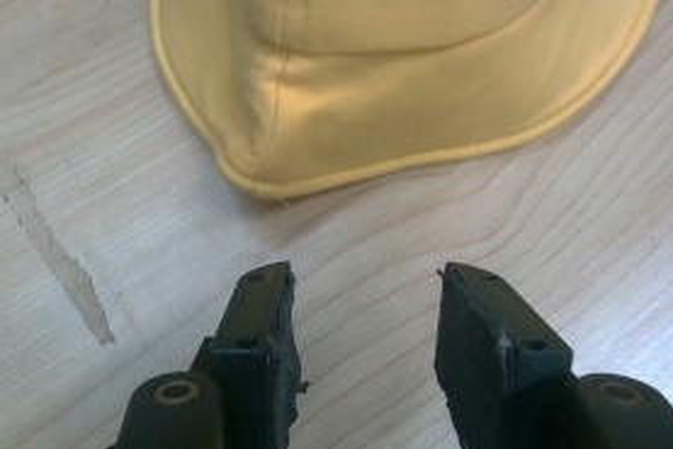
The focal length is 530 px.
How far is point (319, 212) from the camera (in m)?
0.170
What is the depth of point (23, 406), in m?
0.162
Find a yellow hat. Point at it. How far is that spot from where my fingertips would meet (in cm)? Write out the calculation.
Where the fingertips would meet: pixel (363, 326), depth ≈ 11.4 cm
Yellow hat: pixel (338, 91), depth ≈ 13.6 cm
Forward = object depth − fingertip depth = 13.6 − 11.4 = 2.2 cm
Right of the fingertips ≈ -0.4 cm
Down from the fingertips ≈ -5.9 cm
Straight-line distance = √(forward² + right² + down²) = √(2.2² + (-0.4)² + (-5.9)²) = 6.3 cm
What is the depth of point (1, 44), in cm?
18.9
